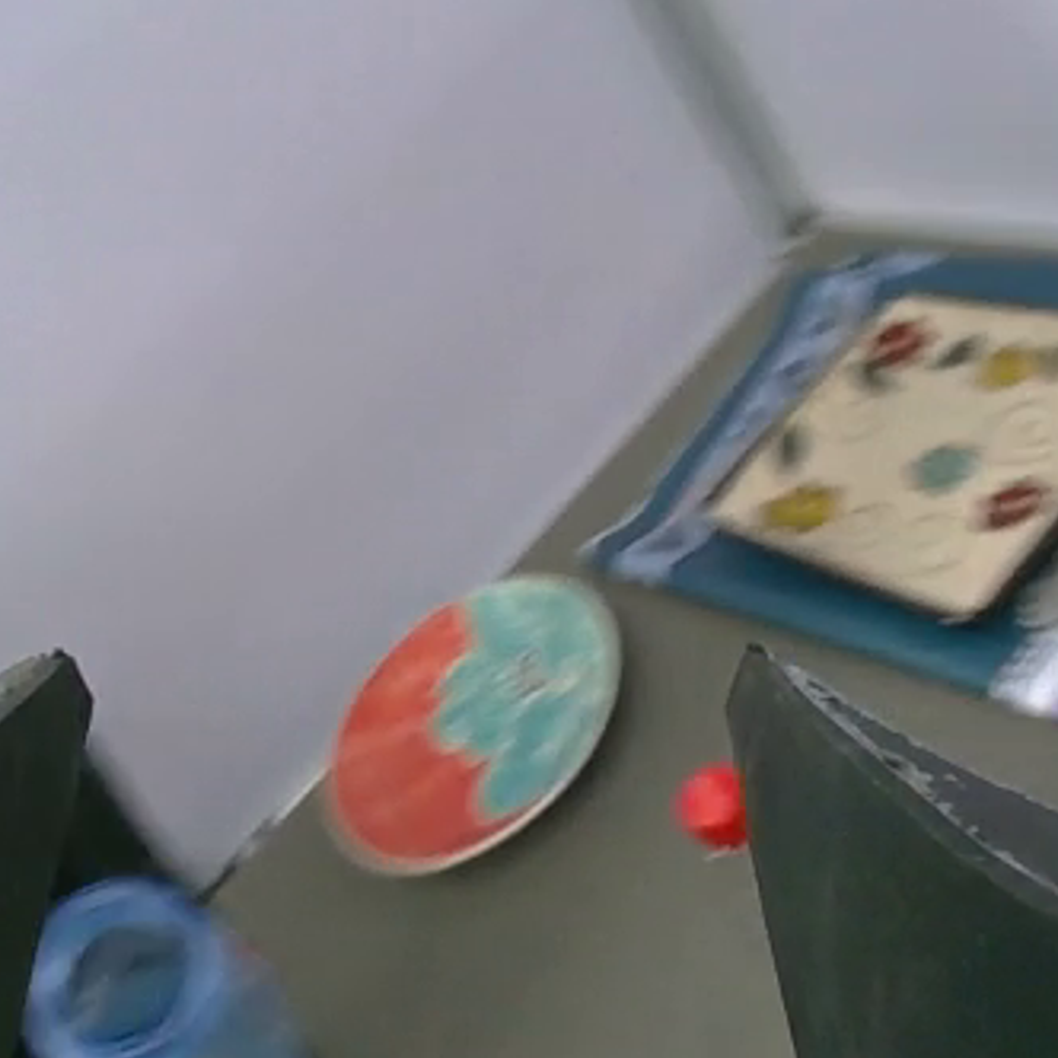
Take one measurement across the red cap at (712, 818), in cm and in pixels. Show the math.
Actual size ≈ 3.2 cm
Endpoints: (705, 764), (716, 850)
Size in pixels = √((716 − 705)² + (850 − 764)²) = 87 px
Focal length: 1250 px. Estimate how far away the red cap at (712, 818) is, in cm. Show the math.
Depth = focal length × actual size ÷ size in pixels = 1250 × 3.2 ÷ 87 = 46.0 cm
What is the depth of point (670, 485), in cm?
86.2
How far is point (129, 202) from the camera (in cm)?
78.9
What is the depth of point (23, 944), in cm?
12.7
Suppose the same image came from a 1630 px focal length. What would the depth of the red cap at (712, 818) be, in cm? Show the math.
Depth = focal length × actual size ÷ size in pixels = 1630 × 3.2 ÷ 87 = 60.0 cm
